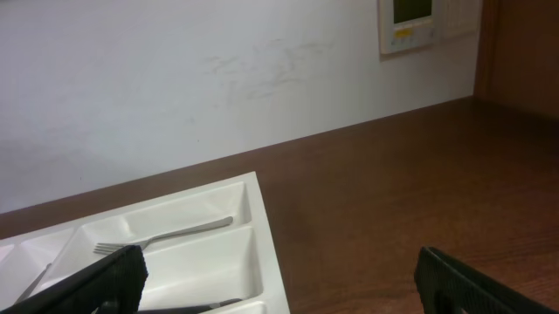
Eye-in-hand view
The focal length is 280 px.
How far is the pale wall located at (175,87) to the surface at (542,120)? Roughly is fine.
677 mm.
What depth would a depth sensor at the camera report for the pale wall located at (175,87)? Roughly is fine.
554 mm.
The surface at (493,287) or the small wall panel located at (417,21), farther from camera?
The small wall panel located at (417,21).
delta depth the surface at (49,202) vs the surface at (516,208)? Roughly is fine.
268 mm.
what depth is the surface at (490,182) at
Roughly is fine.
381 mm.
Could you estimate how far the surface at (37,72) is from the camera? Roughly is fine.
507 mm.
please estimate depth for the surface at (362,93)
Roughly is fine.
620 mm.
